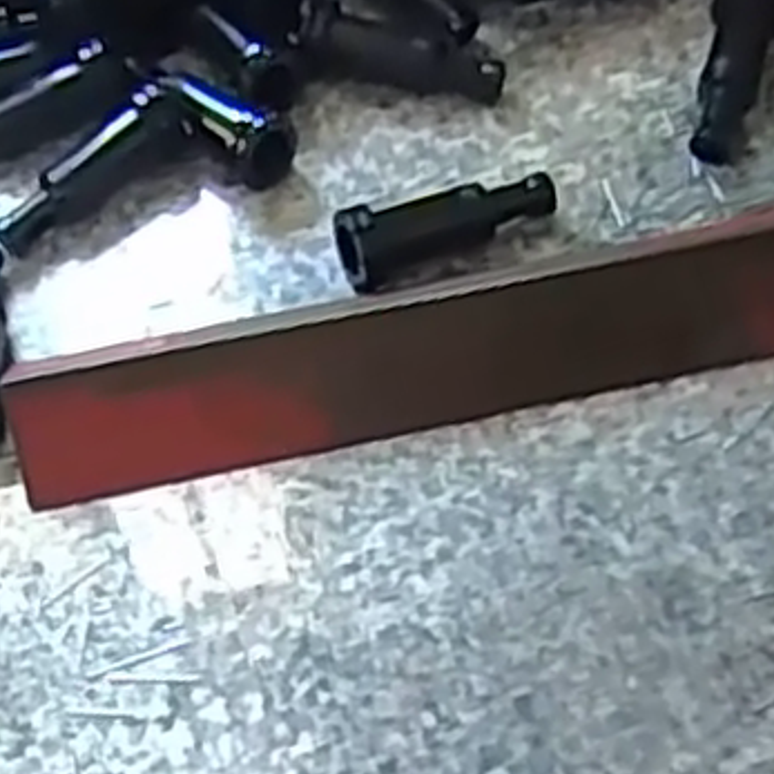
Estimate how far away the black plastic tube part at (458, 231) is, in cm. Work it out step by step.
Edges: (338, 258), (556, 193)
True size: about 6.7 cm
Apparent size = sqrt((556 - 338)^2 + (258 - 193)^2) = 227 px
Focal length: about 1410 px
Depth = focal length * true size / apparent size = 1410 * 6.7 / 227 = 41.6 cm
